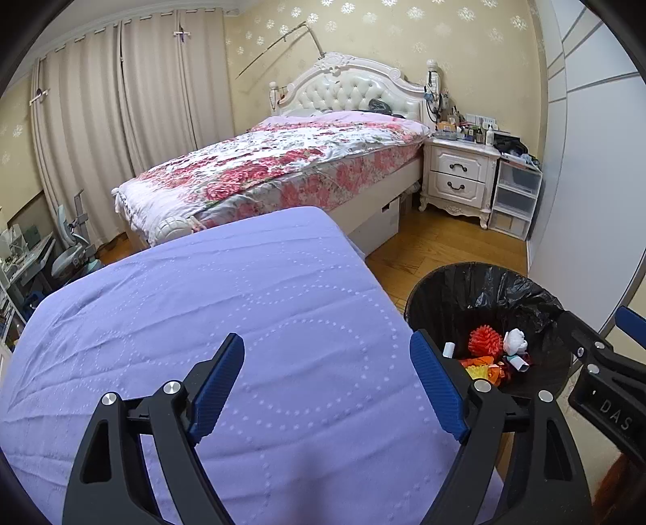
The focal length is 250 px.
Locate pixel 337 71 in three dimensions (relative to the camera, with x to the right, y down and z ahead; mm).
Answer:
(100, -1858, 1754)

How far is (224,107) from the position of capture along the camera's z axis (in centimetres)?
242.3

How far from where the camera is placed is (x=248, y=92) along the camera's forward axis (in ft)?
8.297

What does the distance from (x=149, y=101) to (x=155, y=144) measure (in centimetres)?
53.3

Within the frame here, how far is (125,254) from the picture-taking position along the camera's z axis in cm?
178.2

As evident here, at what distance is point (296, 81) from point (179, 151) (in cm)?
152.3

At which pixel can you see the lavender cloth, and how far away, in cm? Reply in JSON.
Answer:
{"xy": [201, 303], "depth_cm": 24.8}

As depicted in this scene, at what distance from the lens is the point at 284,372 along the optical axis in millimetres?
177

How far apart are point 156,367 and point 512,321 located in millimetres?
482

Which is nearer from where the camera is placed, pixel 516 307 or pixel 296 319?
pixel 296 319

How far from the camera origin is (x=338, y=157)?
855 millimetres

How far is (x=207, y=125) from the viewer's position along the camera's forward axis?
235.6cm

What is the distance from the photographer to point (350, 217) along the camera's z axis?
1.046 metres

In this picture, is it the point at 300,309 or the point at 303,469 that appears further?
the point at 300,309

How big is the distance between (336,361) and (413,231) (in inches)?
58.17

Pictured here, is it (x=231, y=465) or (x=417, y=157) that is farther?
(x=417, y=157)

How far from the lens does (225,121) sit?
2534mm

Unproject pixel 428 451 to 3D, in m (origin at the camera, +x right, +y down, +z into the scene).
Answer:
(0.064, 0.113, 0.116)
